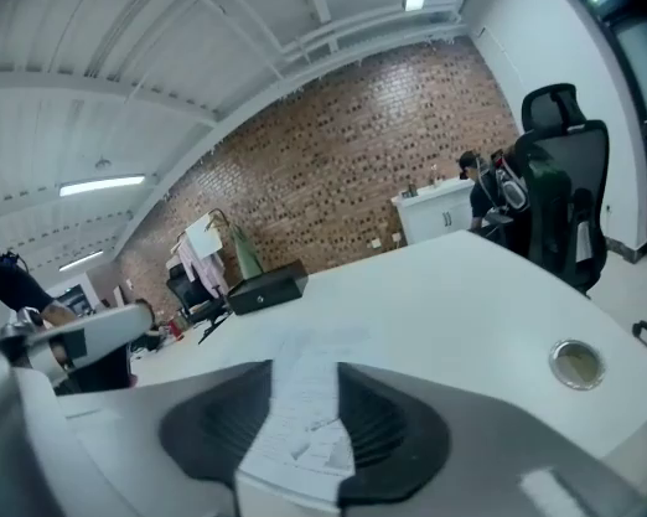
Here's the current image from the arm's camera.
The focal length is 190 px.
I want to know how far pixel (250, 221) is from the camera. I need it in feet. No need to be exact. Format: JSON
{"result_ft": 8}

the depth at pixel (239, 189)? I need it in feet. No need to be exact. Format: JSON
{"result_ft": 7}

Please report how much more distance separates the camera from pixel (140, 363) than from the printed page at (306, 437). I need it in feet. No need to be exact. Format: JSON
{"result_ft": 6}

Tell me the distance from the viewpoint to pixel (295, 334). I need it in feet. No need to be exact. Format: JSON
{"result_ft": 1}

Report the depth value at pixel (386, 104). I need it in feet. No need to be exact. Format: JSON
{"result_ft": 5}

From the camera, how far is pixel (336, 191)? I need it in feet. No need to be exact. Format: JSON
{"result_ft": 7}

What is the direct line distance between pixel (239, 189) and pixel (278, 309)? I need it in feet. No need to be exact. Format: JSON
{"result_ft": 8}

